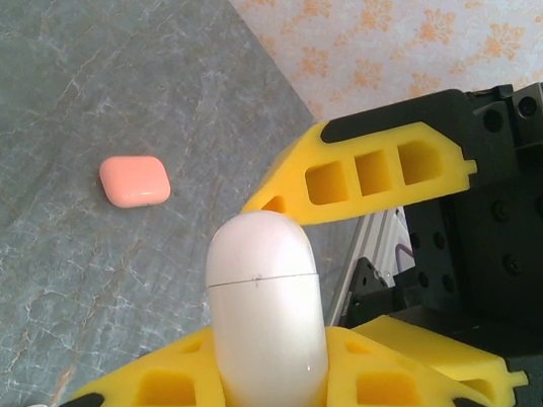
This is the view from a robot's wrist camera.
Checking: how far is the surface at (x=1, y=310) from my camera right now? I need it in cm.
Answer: 24.3 cm.
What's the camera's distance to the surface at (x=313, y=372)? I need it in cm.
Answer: 6.7 cm.
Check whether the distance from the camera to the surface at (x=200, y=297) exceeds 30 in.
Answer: No.
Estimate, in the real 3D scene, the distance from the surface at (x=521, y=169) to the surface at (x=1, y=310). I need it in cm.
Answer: 28.1 cm.
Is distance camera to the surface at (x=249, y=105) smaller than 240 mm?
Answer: No.
